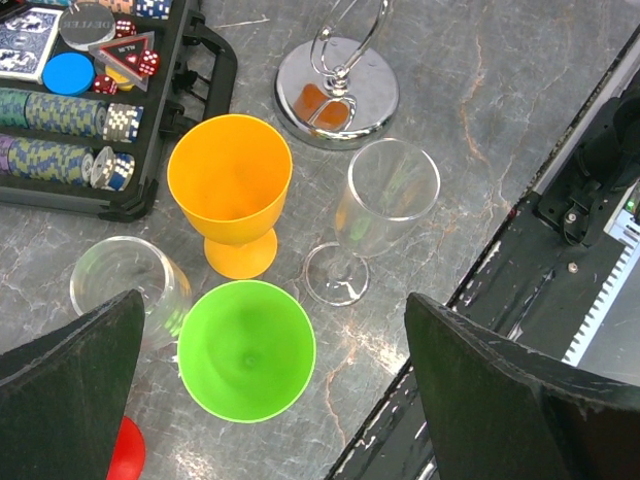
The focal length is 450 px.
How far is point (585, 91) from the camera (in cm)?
54.3
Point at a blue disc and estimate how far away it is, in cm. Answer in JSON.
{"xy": [67, 76], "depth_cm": 44.4}
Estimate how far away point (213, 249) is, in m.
0.44
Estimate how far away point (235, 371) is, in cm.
35.6
